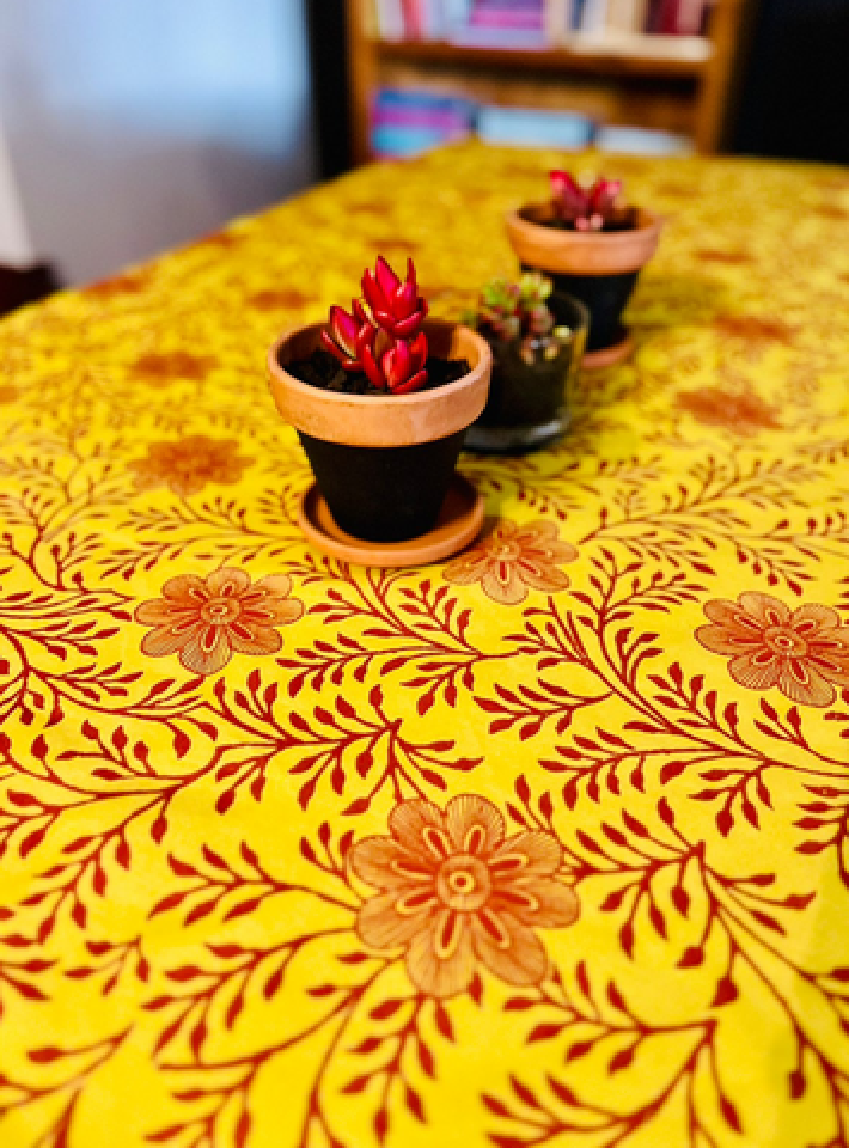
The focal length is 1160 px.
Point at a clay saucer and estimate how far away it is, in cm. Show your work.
Pixel: (398, 553)
Opposite edges: (307, 536), (481, 524)
Size in pixels = sqrt((481 - 307)^2 + (536 - 524)^2) = 174 px
True size: about 6.4 cm
Distance from the camera = focal length * true size / size in pixels = 1160 * 6.4 / 174 = 42.7 cm
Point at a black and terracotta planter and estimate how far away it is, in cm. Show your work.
Pixel: (383, 436)
Opposite edges: (307, 453), (481, 410)
Size in pixels = sqrt((481 - 307)^2 + (453 - 410)^2) = 179 px
True size: about 6.1 cm
Distance from the camera = focal length * true size / size in pixels = 1160 * 6.1 / 179 = 39.5 cm
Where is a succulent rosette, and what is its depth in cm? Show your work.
Pixel: (584, 202)
Opposite edges: (551, 190), (618, 209)
Size in pixels = sqrt((618 - 551)^2 + (209 - 190)^2) = 70 px
True size: about 3.3 cm
Distance from the camera = focal length * true size / size in pixels = 1160 * 3.3 / 70 = 54.7 cm
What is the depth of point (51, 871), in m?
0.32
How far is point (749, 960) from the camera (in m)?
0.31
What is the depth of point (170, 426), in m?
0.50
